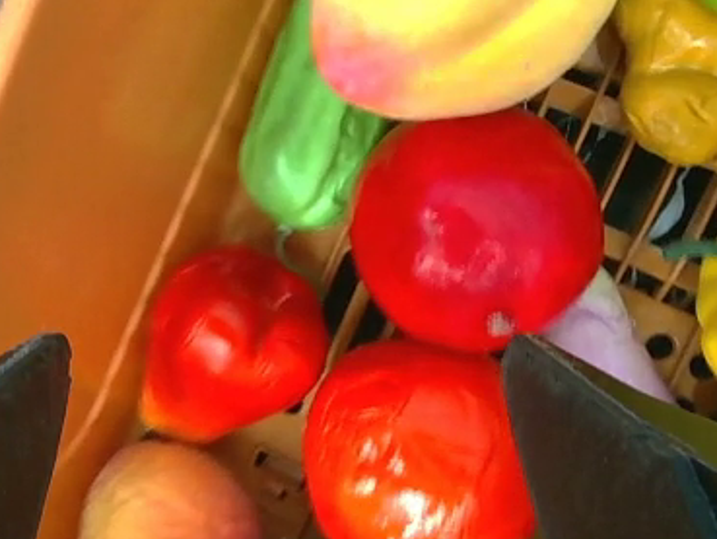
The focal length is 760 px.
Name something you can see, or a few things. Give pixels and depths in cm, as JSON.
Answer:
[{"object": "basket", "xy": [152, 106], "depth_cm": 20.7}]

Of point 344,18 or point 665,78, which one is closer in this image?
point 344,18

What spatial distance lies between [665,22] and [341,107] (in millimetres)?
102

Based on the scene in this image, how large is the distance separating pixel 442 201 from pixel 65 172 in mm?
99

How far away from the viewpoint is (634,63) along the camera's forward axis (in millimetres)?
248

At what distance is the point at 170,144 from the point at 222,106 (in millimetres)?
29

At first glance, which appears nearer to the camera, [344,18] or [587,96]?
[344,18]

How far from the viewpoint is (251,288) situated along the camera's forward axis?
0.800ft

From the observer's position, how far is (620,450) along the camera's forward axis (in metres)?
0.100

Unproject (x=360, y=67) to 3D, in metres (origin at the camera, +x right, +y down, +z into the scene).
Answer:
(0.000, -0.051, 0.190)

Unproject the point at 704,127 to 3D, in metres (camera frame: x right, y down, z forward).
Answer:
(0.106, -0.044, 0.242)

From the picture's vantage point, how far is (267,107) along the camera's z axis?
0.248 meters

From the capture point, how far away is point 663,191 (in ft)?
0.875

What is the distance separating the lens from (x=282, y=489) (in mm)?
289

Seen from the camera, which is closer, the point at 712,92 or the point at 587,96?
the point at 712,92

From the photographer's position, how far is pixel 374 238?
220 mm

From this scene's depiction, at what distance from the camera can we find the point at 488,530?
8.77 inches

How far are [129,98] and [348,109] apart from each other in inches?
2.94
